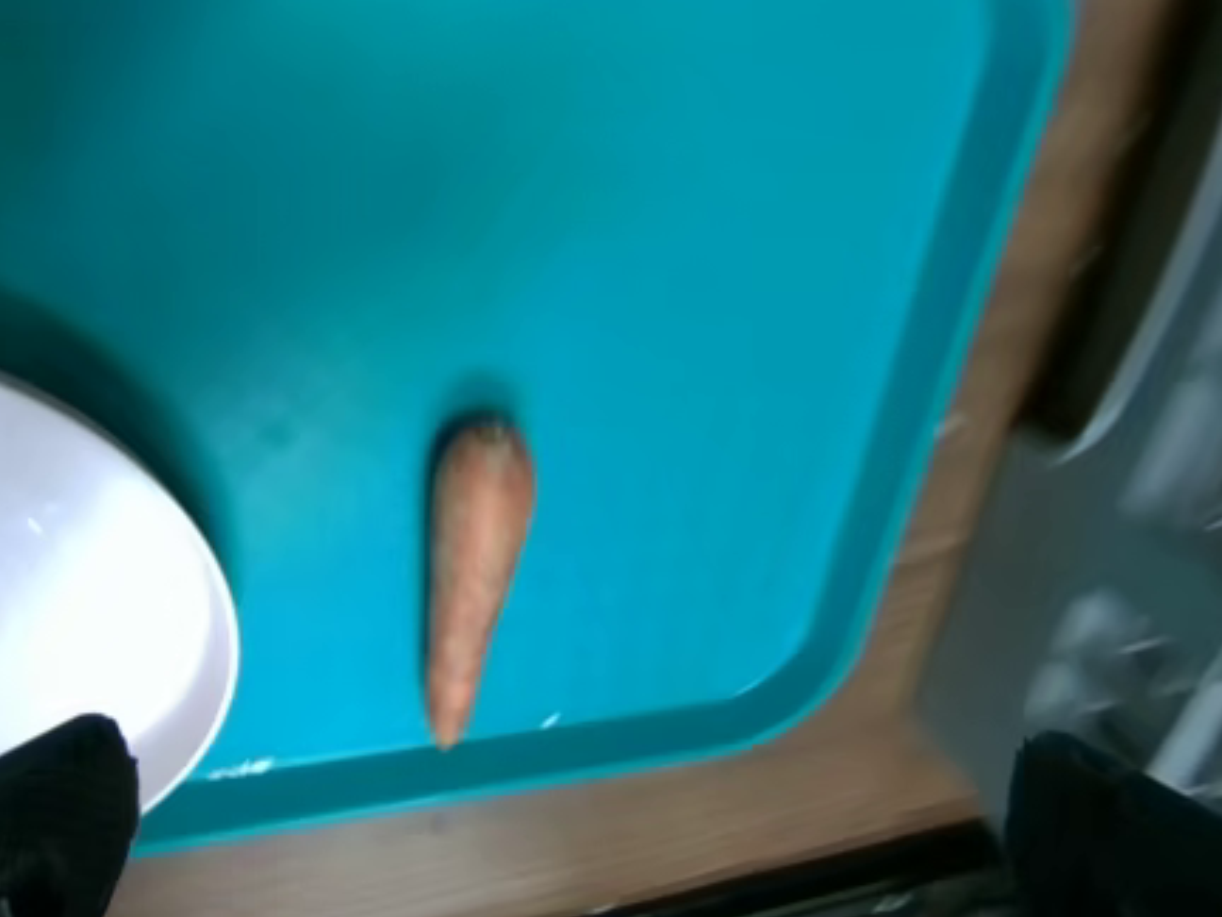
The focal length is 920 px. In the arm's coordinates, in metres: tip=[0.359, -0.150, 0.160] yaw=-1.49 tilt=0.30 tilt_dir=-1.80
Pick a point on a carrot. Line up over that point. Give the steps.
Carrot: at (479, 471)
Spot straight below the gripper: (387, 248)
Offset right in the picture ≈ 0.017 m
Offset up in the picture ≈ -0.055 m
Picture right, in the arm's axes = (cos(yaw), sin(yaw)) = (cos(-1.49), sin(-1.49)) = (0.081, -0.997)
Picture up, in the arm's axes = (-sin(yaw), cos(yaw)) = (0.997, 0.081)
Move = offset right × picture right + offset up × picture up = 0.017 × (0.081, -0.997) + (-0.055) × (0.997, 0.081) = (-0.053, -0.021) m
Target = tip + move = (0.359, -0.150) + (-0.053, -0.021) = (0.306, -0.171) m
Length of the move = √((-0.053)² + (-0.021)²) = 0.057 m
Lined up already (within 0.02 m)? 0.057 ≥ 0.02, so no
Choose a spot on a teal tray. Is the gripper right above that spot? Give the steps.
Teal tray: at (309, 185)
Spot straight below the gripper: (387, 248)
Offset right in the picture ≈ -0.016 m
Offset up in the picture ≈ 0.017 m
Picture right, in the arm's axes = (cos(yaw), sin(yaw)) = (cos(-1.49), sin(-1.49)) = (0.081, -0.997)
Picture up, in the arm's axes = (-sin(yaw), cos(yaw)) = (0.997, 0.081)
Move = offset right × picture right + offset up × picture up = -0.016 × (0.081, -0.997) + 0.017 × (0.997, 0.081) = (0.016, 0.017) m
Target = tip + move = (0.359, -0.150) + (0.016, 0.017) = (0.375, -0.133) m
Length of the move = √(0.016² + 0.017²) = 0.023 m
Lined up (within 0.02 m)? 0.023 ≥ 0.02, so no
